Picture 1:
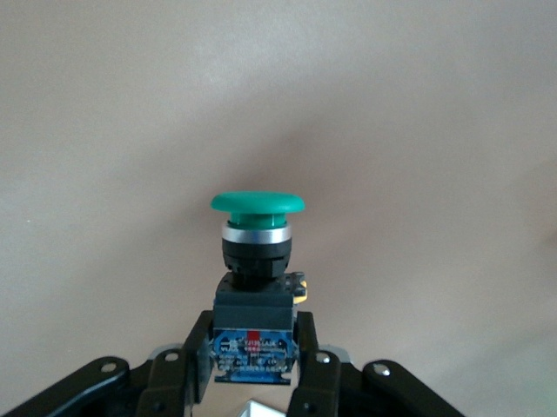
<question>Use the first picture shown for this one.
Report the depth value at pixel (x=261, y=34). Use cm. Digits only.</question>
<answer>29.2</answer>
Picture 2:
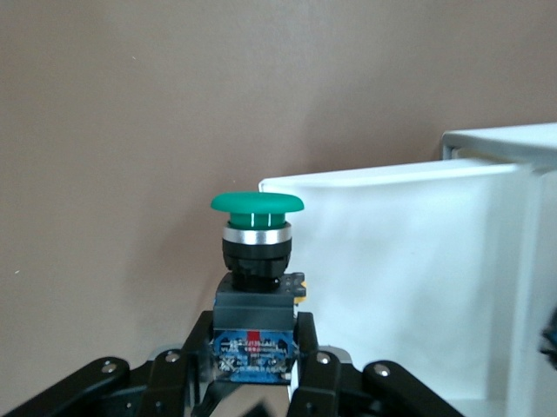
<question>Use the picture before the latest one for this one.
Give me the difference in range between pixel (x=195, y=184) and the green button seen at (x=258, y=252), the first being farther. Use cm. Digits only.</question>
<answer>19.8</answer>
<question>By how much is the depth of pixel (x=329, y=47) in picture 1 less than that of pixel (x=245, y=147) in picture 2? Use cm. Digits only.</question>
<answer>7.6</answer>
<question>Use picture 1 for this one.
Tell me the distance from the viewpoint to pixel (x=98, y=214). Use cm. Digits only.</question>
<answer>34.2</answer>
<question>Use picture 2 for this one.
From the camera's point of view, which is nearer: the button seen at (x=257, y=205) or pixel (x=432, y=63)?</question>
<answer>button seen at (x=257, y=205)</answer>
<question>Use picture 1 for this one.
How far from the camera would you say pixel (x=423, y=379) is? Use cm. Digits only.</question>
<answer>44.3</answer>
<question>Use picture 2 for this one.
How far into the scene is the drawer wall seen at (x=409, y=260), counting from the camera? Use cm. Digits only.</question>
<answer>30.4</answer>
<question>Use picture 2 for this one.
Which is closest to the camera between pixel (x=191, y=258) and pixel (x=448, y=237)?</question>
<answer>pixel (x=448, y=237)</answer>
